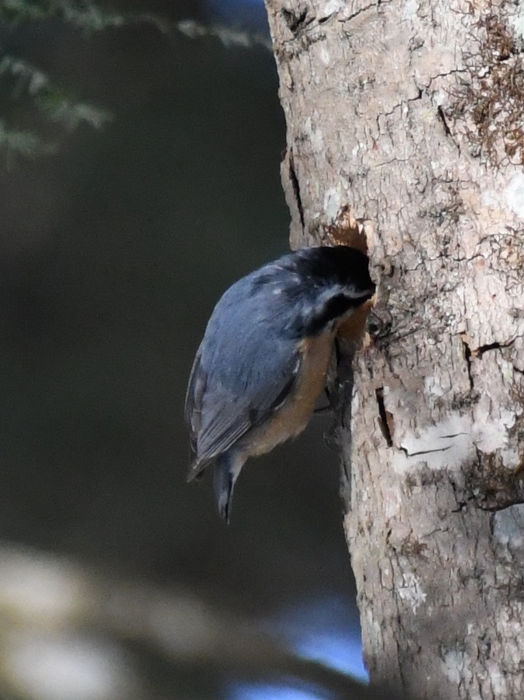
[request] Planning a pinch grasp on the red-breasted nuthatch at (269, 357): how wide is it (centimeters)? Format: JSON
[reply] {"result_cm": 4.3}
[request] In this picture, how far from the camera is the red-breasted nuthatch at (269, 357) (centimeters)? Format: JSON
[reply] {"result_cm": 42.9}
